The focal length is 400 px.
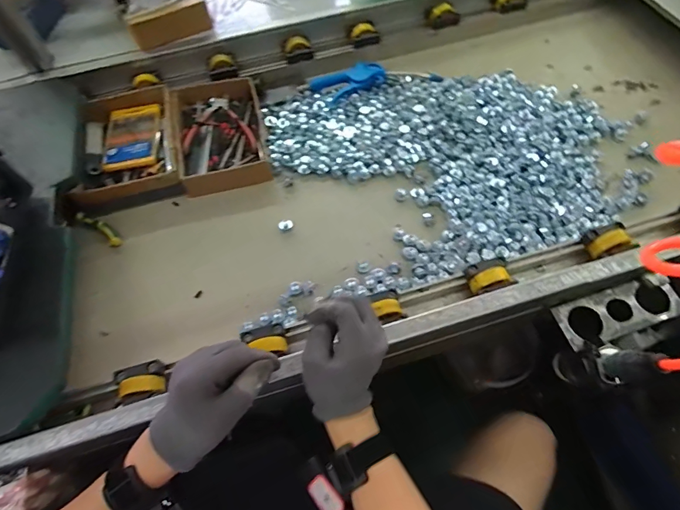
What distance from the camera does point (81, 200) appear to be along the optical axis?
625mm

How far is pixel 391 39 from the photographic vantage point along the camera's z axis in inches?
31.01

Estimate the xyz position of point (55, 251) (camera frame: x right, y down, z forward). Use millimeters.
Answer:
(-363, -5, 514)

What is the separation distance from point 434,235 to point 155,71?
0.605 meters

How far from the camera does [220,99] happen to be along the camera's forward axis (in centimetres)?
73.6

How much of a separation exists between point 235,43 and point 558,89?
0.600 meters

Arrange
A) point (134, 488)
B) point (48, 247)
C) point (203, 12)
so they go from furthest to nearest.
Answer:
point (203, 12)
point (48, 247)
point (134, 488)

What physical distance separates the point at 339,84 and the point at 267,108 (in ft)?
0.462

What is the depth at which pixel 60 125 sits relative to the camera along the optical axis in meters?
0.709

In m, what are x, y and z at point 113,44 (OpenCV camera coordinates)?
(-0.435, -0.403, 0.772)

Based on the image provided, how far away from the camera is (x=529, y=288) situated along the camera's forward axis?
45.6 centimetres

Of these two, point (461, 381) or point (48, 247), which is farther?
point (461, 381)

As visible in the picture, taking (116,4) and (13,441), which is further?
(116,4)

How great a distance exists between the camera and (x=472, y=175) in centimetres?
63.4

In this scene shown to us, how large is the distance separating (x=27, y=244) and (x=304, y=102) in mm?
483

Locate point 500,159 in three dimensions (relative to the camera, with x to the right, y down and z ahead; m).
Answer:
(0.253, -0.151, 0.636)

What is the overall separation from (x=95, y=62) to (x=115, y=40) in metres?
0.065

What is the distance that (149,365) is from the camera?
0.467m

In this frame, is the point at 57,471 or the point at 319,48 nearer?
the point at 57,471

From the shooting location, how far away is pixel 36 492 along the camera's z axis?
410mm

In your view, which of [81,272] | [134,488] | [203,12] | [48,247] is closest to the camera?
[134,488]

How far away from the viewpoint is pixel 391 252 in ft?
1.932

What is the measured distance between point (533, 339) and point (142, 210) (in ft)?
2.874
